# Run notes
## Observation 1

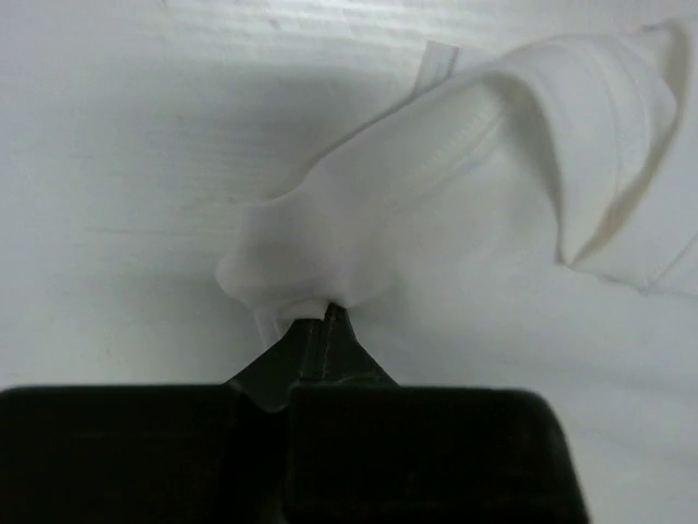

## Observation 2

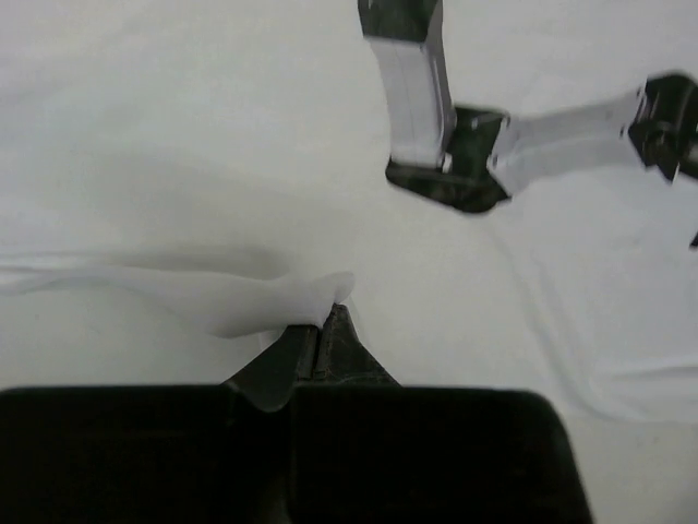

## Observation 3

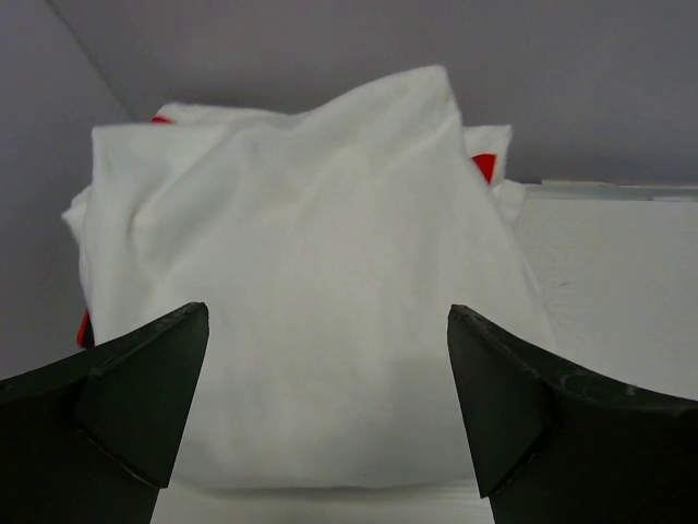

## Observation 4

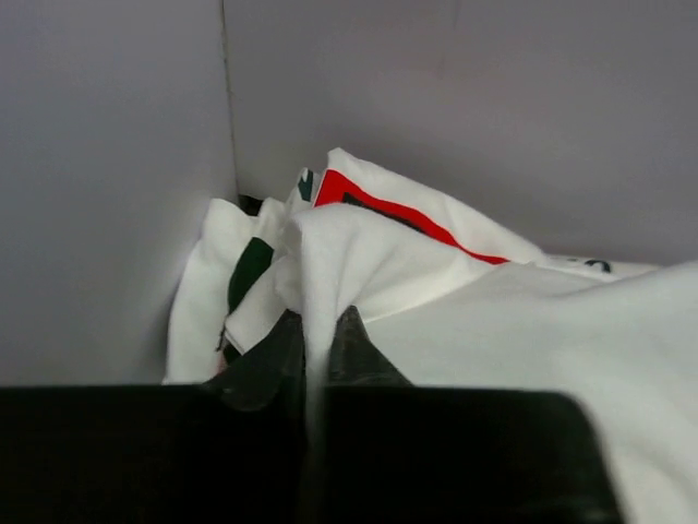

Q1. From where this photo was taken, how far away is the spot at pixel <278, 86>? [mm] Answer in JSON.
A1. {"answer_mm": 221}

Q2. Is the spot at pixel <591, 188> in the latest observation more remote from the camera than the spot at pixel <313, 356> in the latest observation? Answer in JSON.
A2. {"answer": true}

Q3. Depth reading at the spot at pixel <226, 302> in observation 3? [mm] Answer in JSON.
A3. {"answer_mm": 230}

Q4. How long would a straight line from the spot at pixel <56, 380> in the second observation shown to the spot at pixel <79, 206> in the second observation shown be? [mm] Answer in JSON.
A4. {"answer_mm": 113}

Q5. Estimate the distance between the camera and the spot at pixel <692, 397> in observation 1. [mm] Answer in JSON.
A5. {"answer_mm": 176}

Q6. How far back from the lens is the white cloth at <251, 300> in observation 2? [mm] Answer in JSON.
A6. {"answer_mm": 220}

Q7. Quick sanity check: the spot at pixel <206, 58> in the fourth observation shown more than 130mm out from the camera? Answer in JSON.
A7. {"answer": true}

